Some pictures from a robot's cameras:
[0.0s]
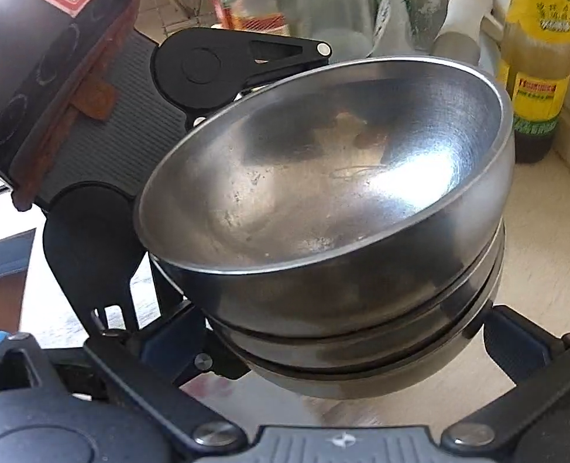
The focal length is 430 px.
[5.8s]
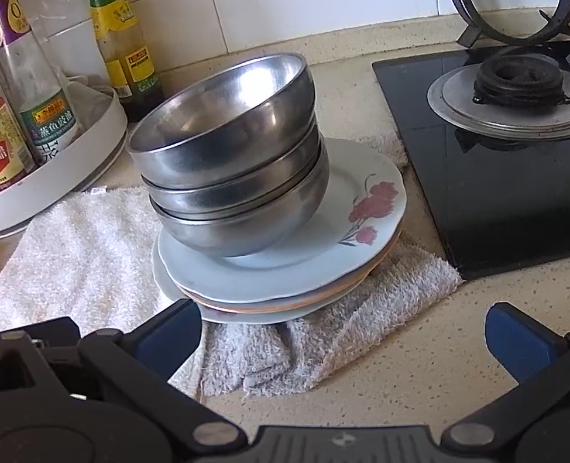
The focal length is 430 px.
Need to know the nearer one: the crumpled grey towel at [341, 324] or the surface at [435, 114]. crumpled grey towel at [341, 324]
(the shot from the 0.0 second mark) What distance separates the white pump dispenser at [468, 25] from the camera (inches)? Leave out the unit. 15.4
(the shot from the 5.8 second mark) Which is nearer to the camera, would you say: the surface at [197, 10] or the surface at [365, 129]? surface at [365, 129]
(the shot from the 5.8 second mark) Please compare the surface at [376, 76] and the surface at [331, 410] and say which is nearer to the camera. surface at [331, 410]
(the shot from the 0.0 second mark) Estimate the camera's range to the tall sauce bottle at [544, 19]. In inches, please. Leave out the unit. 10.3
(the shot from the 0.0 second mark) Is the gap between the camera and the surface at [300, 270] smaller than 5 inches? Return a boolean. True
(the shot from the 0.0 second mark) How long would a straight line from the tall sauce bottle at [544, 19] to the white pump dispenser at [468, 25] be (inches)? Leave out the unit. 5.5
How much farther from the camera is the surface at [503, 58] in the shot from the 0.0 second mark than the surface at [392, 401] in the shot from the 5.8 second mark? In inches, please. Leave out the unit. 2.8
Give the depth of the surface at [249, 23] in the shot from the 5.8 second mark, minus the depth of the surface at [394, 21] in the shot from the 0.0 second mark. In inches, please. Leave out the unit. 13.0
